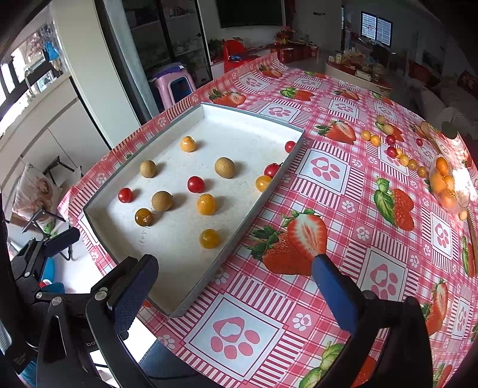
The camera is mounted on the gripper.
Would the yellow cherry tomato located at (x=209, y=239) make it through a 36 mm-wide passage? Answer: Yes.
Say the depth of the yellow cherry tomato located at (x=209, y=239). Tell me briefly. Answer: About 183 mm from the camera.
